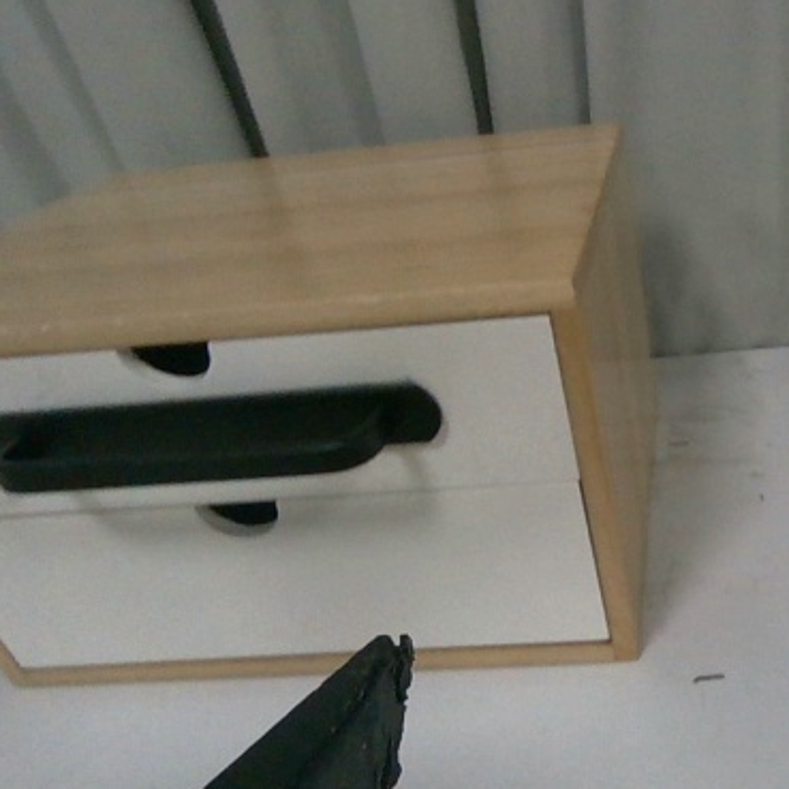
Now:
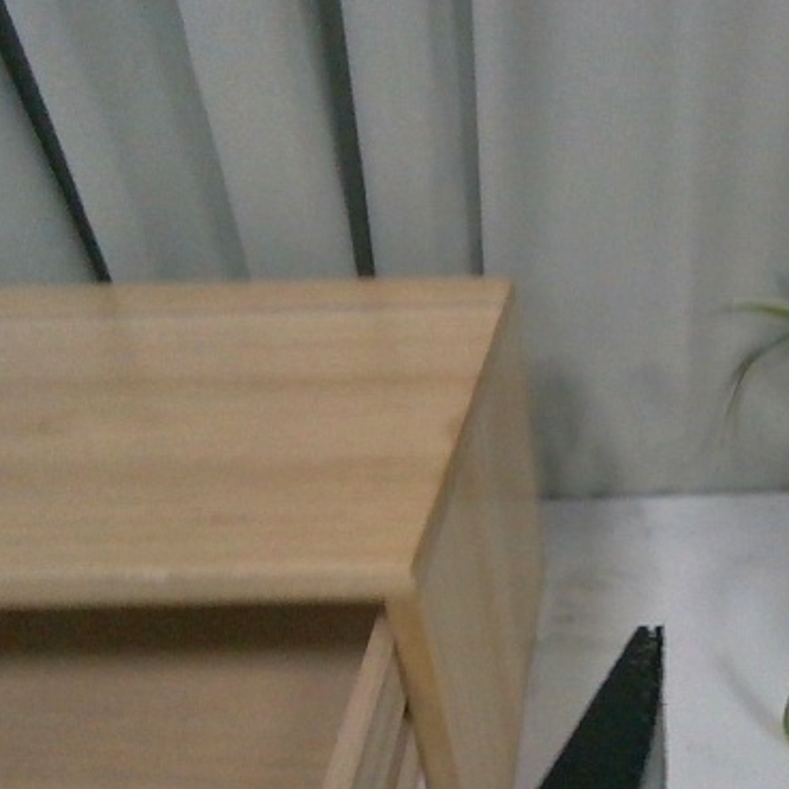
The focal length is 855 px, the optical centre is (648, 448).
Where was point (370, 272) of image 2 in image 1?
[492, 132]
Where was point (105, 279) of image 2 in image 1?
[263, 154]
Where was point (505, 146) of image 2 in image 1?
[607, 3]
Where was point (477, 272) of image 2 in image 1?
[588, 123]
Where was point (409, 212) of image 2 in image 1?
[524, 74]
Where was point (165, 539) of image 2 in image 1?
[371, 282]
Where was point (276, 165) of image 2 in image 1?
[408, 37]
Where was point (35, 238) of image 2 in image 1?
[206, 126]
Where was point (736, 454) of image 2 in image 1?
out of view
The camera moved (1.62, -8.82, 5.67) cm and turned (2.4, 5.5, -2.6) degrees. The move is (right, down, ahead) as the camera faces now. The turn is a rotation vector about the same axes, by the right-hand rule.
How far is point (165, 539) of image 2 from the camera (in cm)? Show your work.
Match in image 1: (371, 282)
Lens distortion: small
With the camera's turn undone = (371, 282) rotated by (-2.4, -5.5, 2.6) degrees = (287, 299)
Parallax in y = 299 - 539 = -240 px
Pixels from centre = 299 - 448 = -149 px
Depth = (focal length * move down - pixels from centre * move ahead) / parallax = (855 * (-8.82) - (-149) * 5.67) / (-240) = (-7541.1 - (-844.83)) / (-240) = -6696.27 / (-240) = 27.9 cm
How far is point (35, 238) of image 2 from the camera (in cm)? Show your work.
Match in image 1: (206, 126)
Lens distortion: too large to triangulate
Depth ~ 50.0 cm
